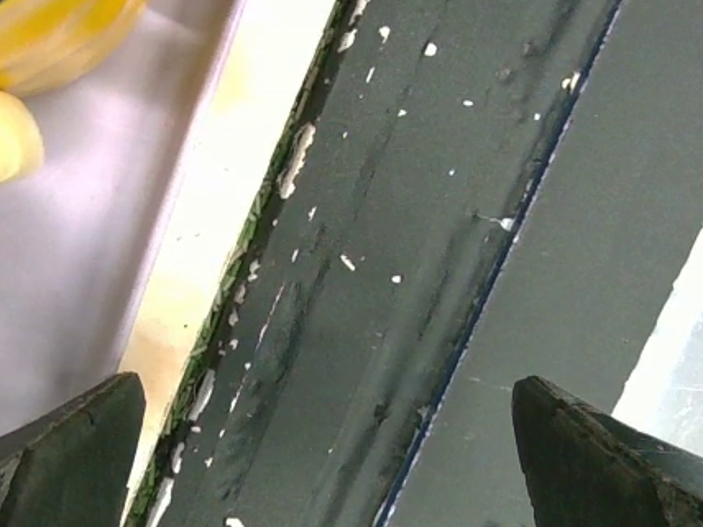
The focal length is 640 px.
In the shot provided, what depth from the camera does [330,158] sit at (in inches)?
6.28

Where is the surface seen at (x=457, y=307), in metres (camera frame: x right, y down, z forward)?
(0.028, 0.012, 0.173)

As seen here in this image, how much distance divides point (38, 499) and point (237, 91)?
9.8cm

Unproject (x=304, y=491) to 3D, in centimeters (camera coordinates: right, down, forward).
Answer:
(-1.3, 6.2, 17.1)

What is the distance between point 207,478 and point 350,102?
0.103m

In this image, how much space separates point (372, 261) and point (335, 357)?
2.7cm

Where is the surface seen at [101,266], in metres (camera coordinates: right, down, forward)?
(-0.059, 0.001, 0.149)

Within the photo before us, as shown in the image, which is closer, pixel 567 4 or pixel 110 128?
pixel 110 128

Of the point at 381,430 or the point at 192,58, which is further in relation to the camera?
the point at 381,430

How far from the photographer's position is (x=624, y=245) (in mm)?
180

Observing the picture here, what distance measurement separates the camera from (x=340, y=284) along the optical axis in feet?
0.541

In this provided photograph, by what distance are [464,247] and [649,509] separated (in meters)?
0.094

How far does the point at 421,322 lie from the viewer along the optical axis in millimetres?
171

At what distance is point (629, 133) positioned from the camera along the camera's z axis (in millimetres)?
175

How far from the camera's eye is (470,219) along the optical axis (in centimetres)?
17.0

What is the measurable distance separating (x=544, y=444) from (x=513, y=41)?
0.324 feet

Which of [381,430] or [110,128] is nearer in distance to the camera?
[110,128]

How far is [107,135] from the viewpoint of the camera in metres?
0.145

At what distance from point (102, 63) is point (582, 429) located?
124 mm

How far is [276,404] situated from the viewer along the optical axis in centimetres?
16.6

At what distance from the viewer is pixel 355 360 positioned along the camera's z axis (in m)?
0.169
